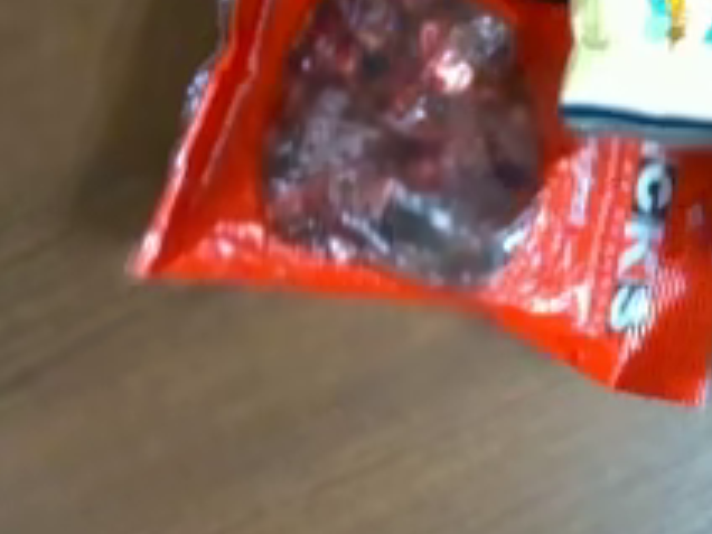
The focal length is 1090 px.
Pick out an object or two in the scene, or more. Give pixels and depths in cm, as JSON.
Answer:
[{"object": "red bag", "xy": [434, 139], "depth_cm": 28.9}]

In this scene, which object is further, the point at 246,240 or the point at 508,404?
the point at 508,404

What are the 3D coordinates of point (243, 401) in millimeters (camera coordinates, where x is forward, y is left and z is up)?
(322, 30, -37)

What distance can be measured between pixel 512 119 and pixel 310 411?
0.103 metres

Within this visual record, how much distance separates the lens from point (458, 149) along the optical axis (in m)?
0.290

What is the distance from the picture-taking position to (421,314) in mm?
325

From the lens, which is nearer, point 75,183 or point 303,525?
point 75,183

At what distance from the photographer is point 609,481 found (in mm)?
345

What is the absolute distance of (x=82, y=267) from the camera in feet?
1.009

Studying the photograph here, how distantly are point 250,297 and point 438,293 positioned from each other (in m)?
0.056

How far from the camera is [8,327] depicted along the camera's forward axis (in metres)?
0.307

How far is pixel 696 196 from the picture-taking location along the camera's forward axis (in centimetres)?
31.1

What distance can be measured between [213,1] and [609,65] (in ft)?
0.360

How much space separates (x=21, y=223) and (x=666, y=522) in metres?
0.215

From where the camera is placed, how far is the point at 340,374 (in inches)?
12.80

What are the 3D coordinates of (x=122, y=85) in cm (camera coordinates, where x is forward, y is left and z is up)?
(30.1, 6.2, 4.9)

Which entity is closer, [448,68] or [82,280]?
[448,68]

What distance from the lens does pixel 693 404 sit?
0.346 meters
